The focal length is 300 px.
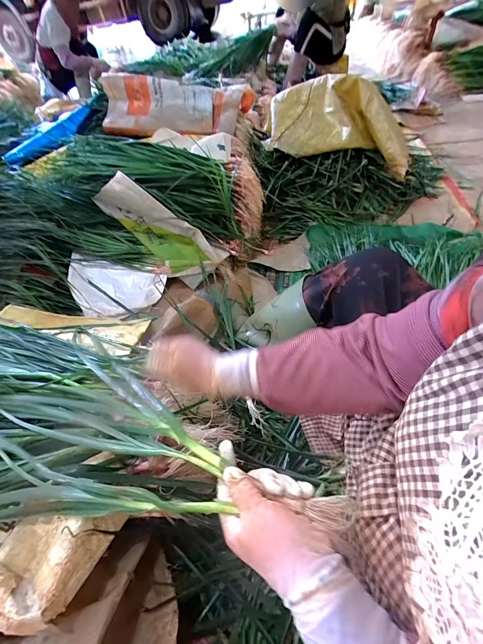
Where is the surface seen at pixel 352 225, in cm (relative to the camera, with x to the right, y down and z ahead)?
(38.9, -34.0, 105.7)

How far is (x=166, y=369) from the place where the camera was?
0.380 m

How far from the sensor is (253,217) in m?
0.969

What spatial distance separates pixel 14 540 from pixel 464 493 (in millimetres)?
414

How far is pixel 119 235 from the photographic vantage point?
92.8 centimetres

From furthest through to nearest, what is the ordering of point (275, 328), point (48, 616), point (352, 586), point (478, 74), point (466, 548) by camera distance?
point (478, 74) → point (275, 328) → point (48, 616) → point (352, 586) → point (466, 548)

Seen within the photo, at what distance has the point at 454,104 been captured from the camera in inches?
57.51

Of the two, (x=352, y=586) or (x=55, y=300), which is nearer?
(x=352, y=586)

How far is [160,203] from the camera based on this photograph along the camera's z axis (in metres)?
0.823

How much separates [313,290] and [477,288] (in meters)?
0.376

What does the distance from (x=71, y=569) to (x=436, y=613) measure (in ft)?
1.028

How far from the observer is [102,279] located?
0.940 metres

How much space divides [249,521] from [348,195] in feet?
3.602

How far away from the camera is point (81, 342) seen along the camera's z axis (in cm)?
57.7

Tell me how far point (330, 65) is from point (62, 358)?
96.24 inches

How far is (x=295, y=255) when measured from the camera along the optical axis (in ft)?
3.286

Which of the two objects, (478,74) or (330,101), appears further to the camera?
(478,74)

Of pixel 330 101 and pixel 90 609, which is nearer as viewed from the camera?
pixel 90 609

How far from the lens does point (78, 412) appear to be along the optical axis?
39.4 centimetres

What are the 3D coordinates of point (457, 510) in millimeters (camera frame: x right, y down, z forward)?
(118, 103, 163)

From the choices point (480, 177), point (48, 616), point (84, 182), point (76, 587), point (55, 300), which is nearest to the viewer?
point (48, 616)

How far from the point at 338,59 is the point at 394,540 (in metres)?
2.601

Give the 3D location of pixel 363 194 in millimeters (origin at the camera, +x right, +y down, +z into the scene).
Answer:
(435, -452, 1068)
